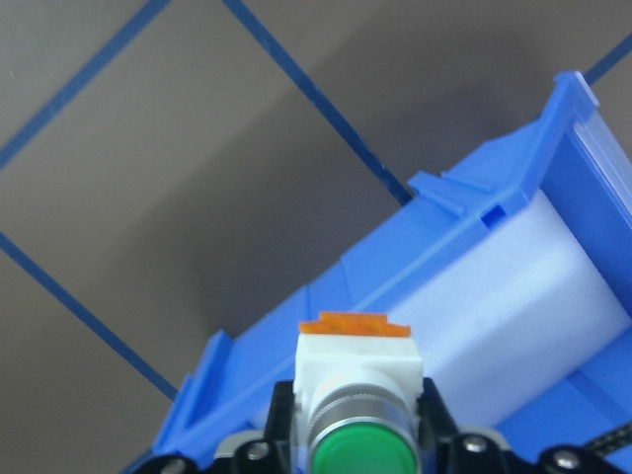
Which one's further back, pixel (247, 239) or pixel (324, 392)? -> pixel (247, 239)
Which lies at a shorter distance from the camera: pixel (175, 368) or pixel (555, 286)? -> pixel (555, 286)
How far is pixel (284, 307) from pixel (555, 286), in cm? -> 19.1
How far from the camera would you say pixel (149, 311) is, in cm? -> 35.3
What's the depth to pixel (172, 87), in cm? -> 31.6
If I drew a straight line from pixel (149, 311) to pixel (247, 239), how long would it be, in cm? -> 9.5
How far does the camera sit from pixel (284, 307), in cm? -> 34.3
